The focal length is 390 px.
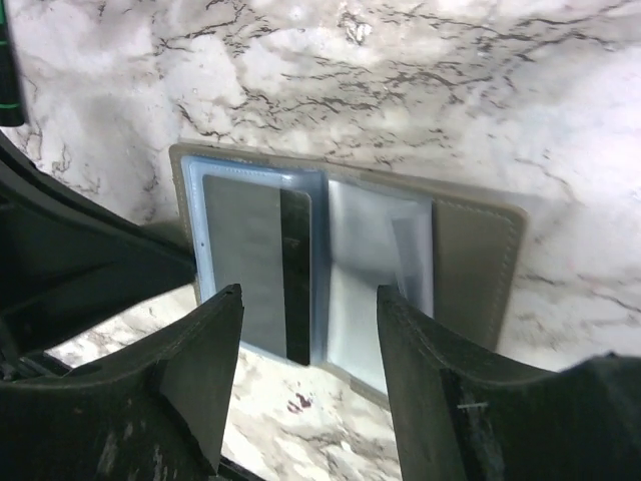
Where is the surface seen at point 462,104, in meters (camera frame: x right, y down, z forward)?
(0.044, -0.044, 0.124)

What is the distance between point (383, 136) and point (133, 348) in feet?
0.339

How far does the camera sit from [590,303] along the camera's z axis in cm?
12.7

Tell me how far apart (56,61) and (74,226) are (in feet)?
0.389

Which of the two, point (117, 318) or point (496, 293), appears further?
point (117, 318)

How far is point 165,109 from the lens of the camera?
0.612ft

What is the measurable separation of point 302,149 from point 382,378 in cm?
10.6

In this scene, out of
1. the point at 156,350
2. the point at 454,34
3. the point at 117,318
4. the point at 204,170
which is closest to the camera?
the point at 156,350

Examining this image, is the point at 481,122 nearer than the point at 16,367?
Yes

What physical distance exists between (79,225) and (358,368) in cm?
13.4

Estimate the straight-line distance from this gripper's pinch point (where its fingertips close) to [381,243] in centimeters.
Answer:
3.4

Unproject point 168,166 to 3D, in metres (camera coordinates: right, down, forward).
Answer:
(-0.079, -0.039, 0.200)

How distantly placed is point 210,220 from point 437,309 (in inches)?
4.19

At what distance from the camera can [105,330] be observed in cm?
30.6

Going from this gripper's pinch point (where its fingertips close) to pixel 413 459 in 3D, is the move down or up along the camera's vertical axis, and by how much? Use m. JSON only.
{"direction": "down", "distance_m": 0.028}

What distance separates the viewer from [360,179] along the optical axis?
151mm

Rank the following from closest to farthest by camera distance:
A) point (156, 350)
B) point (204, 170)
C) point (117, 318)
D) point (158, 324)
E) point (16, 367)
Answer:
point (156, 350) → point (204, 170) → point (158, 324) → point (117, 318) → point (16, 367)

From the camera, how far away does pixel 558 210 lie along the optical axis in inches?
4.80

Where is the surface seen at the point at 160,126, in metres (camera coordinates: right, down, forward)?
(-0.080, -0.058, 0.193)

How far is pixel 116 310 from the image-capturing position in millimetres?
182

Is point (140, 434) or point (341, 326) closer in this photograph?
point (140, 434)

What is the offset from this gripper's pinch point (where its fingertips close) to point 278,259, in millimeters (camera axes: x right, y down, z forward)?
(-13, -13, 20)

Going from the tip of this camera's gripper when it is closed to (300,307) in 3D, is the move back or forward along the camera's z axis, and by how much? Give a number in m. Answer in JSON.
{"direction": "forward", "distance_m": 0.025}

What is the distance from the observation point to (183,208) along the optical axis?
20.7 cm

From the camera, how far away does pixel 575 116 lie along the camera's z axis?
0.364ft

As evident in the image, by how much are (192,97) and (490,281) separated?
5.79 inches

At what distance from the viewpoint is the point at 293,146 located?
0.160 meters
